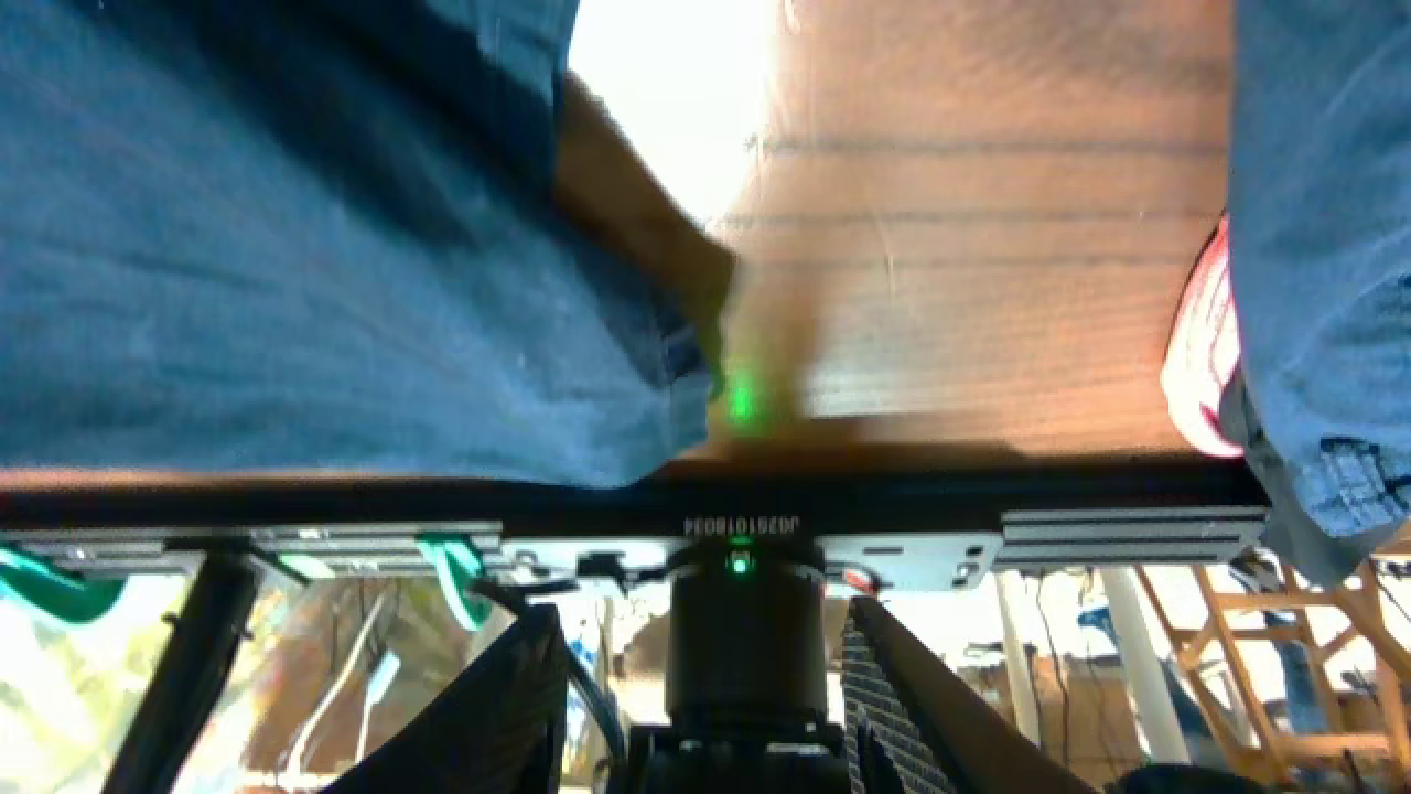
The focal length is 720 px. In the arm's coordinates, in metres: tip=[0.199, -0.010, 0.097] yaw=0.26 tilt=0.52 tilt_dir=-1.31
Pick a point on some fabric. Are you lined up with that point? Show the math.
Fabric: at (369, 120)
Where the gripper would land: (702, 141)
Error right in the image: about -0.068 m
Error up in the image: about 0.012 m
Image right, in the arm's axes = (cos(yaw), sin(yaw)) = (cos(0.26), sin(0.26)) = (0.966, 0.257)
Image up, in the arm's axes = (-sin(yaw), cos(yaw)) = (-0.257, 0.966)
Move = error right * image right + error up * image up = -0.068 * (0.966, 0.257) + 0.012 * (-0.257, 0.966) = (-0.069, -0.006) m
New position = tip + move = (0.199, -0.010) + (-0.069, -0.006) = (0.130, -0.016) m
Distance to move = sqrt((-0.069)^2 + (-0.006)^2) = 0.069 m
Lined up (within 0.02 m)? 0.069 >= 0.02, so no
